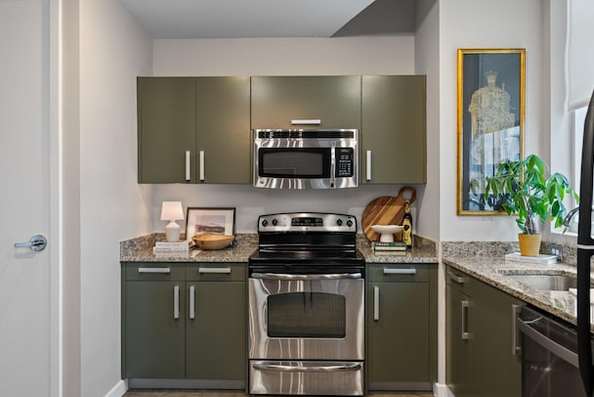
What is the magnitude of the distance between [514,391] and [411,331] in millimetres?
959

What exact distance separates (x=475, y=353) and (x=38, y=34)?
2822 mm

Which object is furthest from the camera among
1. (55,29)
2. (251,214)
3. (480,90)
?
(251,214)

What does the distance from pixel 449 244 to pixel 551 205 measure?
61 cm

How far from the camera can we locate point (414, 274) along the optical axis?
2.75 metres

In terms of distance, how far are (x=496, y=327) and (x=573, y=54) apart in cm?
163

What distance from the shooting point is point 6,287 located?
7.42 feet

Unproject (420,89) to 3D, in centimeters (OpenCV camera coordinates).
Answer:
(87, -77, 306)

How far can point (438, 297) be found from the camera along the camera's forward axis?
9.02 ft

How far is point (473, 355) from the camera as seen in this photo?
7.49 feet

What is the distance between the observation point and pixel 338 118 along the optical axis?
3.12 m

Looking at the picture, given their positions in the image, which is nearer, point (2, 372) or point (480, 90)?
point (2, 372)

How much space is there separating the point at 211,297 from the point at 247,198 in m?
0.93

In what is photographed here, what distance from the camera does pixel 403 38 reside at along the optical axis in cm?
338

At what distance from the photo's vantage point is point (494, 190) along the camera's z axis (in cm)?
247

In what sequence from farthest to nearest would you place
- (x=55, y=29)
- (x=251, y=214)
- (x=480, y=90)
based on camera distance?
1. (x=251, y=214)
2. (x=480, y=90)
3. (x=55, y=29)

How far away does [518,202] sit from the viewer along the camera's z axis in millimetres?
2430

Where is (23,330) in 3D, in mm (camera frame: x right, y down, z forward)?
(-1427, 692, 2265)

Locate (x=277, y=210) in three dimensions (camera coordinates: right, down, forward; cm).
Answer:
(-15, 10, 344)

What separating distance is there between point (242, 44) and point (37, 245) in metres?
2.08

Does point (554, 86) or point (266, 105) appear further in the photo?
point (266, 105)

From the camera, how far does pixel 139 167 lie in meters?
3.12

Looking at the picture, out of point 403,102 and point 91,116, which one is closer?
point 91,116
